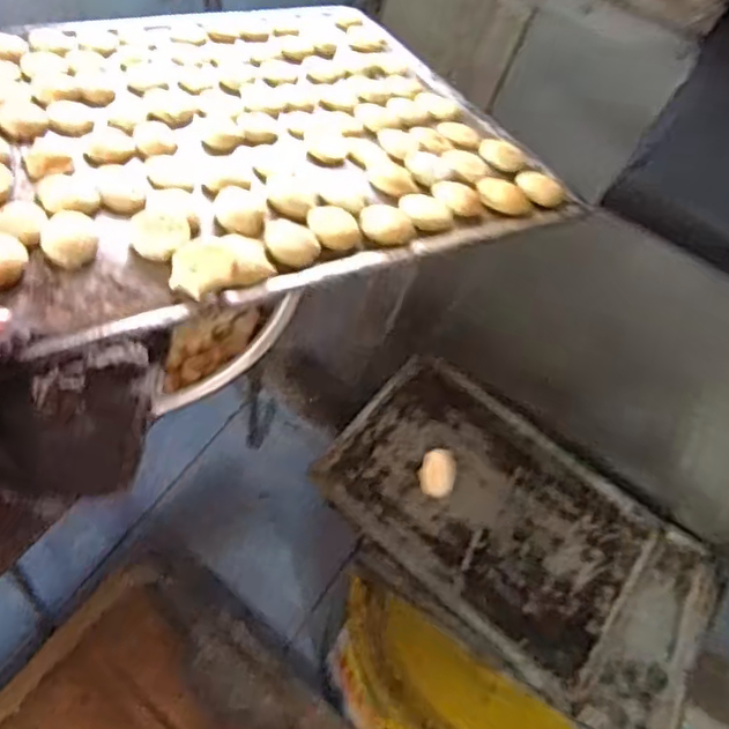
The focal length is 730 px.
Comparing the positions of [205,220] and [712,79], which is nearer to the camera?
[205,220]

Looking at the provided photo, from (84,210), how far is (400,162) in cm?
24.1

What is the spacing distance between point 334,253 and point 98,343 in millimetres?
163

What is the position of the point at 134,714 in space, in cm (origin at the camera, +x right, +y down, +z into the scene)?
(-42.1, 60.1, 138.6)

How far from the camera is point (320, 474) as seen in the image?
120.9cm

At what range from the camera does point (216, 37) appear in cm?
59.8

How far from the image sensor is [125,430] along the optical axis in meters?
0.369

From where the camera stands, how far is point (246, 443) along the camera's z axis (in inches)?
71.09

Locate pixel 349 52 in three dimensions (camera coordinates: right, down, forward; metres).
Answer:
(-0.014, -0.286, 0.635)

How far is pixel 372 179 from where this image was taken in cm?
51.9

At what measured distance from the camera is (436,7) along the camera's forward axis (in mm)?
839

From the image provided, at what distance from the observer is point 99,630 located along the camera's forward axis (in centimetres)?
140.2

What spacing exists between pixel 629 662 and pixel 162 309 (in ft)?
3.316

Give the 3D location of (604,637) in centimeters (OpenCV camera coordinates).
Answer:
(31.6, 35.9, 120.3)

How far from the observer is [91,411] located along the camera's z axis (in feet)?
1.178

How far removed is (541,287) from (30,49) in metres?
1.166

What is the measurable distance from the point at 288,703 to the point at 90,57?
4.044ft

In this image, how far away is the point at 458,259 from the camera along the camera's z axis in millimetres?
1584

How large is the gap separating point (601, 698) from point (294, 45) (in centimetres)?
95.8
